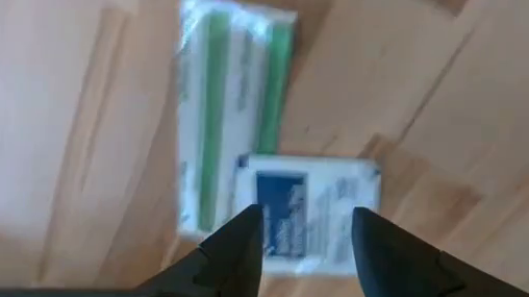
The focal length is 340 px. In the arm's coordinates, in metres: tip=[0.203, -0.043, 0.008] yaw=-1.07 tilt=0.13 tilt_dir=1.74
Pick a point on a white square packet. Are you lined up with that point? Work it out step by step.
White square packet: at (310, 209)
Spot straight below the gripper: (316, 205)
Offset right in the picture ≈ -0.001 m
Offset up in the picture ≈ -0.003 m
Picture right, in the arm's axes = (cos(yaw), sin(yaw)) = (cos(-1.07), sin(-1.07)) = (0.480, -0.877)
Picture up, in the arm's axes = (-sin(yaw), cos(yaw)) = (0.877, 0.480)
Move = offset right × picture right + offset up × picture up = -0.001 × (0.480, -0.877) + (-0.003) × (0.877, 0.480) = (-0.003, -0.001) m
Goal = tip + move = (0.203, -0.043) + (-0.003, -0.001) = (0.200, -0.044) m
Distance to move = √((-0.003)² + (-0.001)²) = 0.003 m
Lined up (within 0.02 m)? 0.003 < 0.02, so yes
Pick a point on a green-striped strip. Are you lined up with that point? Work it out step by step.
Green-striped strip: at (226, 99)
Spot straight below the gripper: (316, 205)
Offset right in the picture ≈ -0.032 m
Offset up in the picture ≈ 0.038 m
Picture right, in the arm's axes = (cos(yaw), sin(yaw)) = (cos(-1.07), sin(-1.07)) = (0.480, -0.877)
Picture up, in the arm's axes = (-sin(yaw), cos(yaw)) = (0.877, 0.480)
Move = offset right × picture right + offset up × picture up = -0.032 × (0.480, -0.877) + 0.038 × (0.877, 0.480) = (0.018, 0.046) m
Goal = tip + move = (0.203, -0.043) + (0.018, 0.046) = (0.221, 0.003) m
Distance to move = √(0.018² + 0.046²) = 0.049 m
Lined up (within 0.02 m)? 0.049 ≥ 0.02, so no
